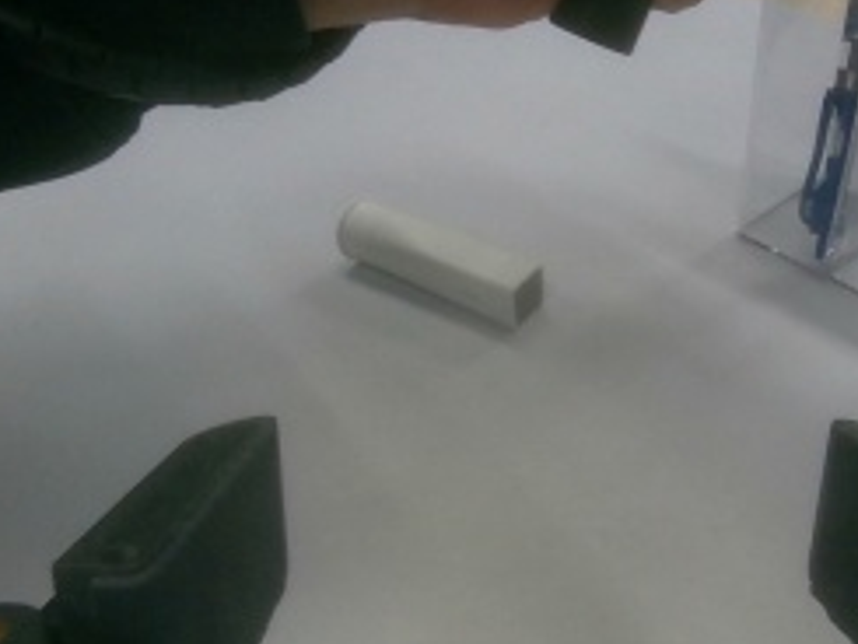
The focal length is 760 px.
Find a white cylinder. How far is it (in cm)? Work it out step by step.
Location: (439, 260)
Edge pixels: (430, 288), (453, 229)
Apparent size = sqrt((453 - 430)**2 + (288 - 229)**2) = 63 px
Physical size ~ 2.4 cm
Distance = focal length * physical size / apparent size = 760 * 2.4 / 63 = 29.0 cm
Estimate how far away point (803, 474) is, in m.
0.22
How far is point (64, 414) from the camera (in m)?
0.28
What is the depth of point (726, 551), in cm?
20.9
